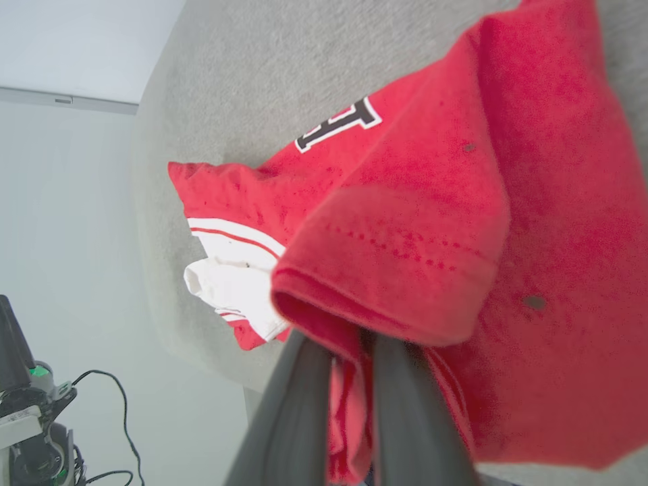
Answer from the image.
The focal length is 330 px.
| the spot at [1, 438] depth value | 285 millimetres. |
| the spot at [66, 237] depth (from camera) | 852 millimetres. |
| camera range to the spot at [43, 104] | 847 millimetres. |
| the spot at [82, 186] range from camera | 887 millimetres. |
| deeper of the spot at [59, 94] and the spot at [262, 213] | The spot at [59, 94]. |
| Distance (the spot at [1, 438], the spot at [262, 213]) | 301 millimetres. |
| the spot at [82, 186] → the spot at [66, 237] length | 139 millimetres. |
